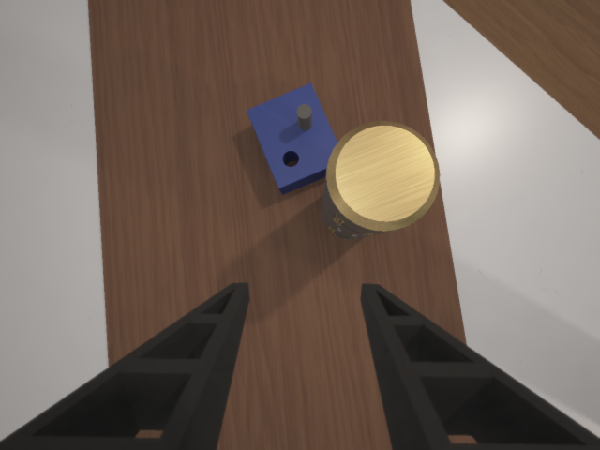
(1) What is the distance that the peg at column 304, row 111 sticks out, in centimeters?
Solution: ~2 centimetres.
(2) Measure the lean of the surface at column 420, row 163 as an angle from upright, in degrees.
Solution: ~90°.
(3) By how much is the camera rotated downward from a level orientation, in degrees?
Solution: ~84°.
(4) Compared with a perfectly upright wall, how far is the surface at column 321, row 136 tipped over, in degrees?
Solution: ~90°.
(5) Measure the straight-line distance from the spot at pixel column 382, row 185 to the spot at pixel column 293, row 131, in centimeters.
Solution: ~14 centimetres.
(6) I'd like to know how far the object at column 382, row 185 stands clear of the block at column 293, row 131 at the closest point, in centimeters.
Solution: ~1 centimetre.
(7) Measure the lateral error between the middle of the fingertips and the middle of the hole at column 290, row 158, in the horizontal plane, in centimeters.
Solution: ~9 centimetres.
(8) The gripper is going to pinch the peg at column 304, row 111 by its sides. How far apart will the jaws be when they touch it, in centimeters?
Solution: ~1 centimetre.
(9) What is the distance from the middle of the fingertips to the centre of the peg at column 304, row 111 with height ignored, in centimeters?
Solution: ~12 centimetres.
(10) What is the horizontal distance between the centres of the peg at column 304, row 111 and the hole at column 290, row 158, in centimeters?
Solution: ~3 centimetres.
